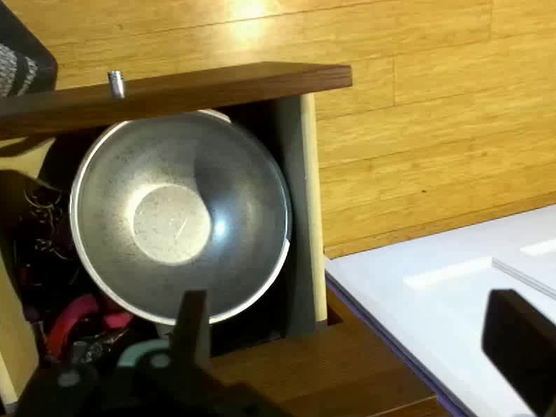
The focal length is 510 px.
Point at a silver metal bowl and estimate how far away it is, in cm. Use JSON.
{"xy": [179, 200], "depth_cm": 51.7}
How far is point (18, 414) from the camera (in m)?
0.098
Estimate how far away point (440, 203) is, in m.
1.631
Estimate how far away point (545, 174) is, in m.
1.702
